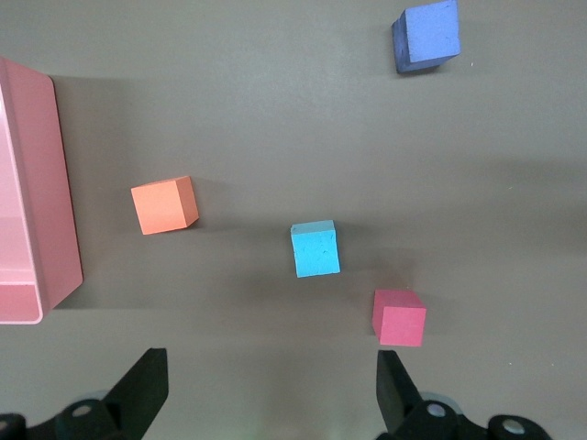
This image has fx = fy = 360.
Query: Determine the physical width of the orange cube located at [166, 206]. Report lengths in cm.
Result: I'd put it at 7.8 centimeters.
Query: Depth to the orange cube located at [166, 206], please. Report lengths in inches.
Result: Roughly 17.8 inches from the viewpoint.
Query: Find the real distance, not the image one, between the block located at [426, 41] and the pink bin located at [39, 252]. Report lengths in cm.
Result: approx 53.0 centimeters
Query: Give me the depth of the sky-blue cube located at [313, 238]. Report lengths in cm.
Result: It's roughly 46.0 centimeters from the lens.
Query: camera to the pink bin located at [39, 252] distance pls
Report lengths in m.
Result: It's about 0.436 meters away.
